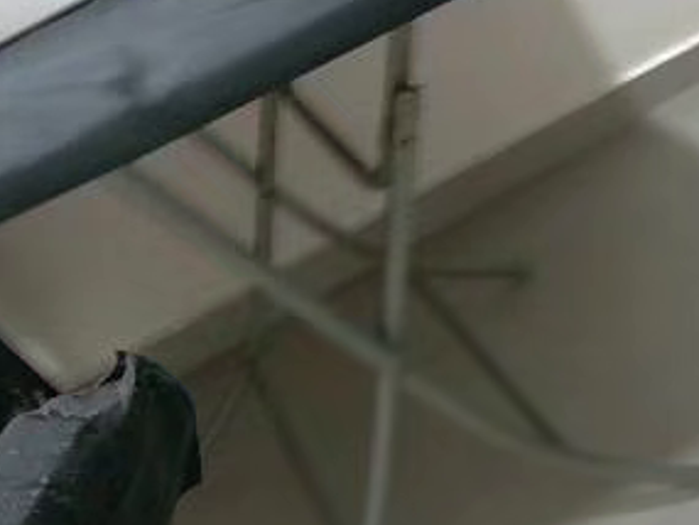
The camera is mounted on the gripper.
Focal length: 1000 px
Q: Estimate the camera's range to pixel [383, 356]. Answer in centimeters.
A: Approximately 84 cm.
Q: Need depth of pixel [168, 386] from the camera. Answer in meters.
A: Estimated at 0.12 m.
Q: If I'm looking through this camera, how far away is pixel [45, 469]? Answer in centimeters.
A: Roughly 8 cm from the viewpoint.
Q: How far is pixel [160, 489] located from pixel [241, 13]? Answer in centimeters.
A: roughly 40 cm
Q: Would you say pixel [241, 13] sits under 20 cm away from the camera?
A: no
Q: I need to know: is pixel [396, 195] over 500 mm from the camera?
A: yes
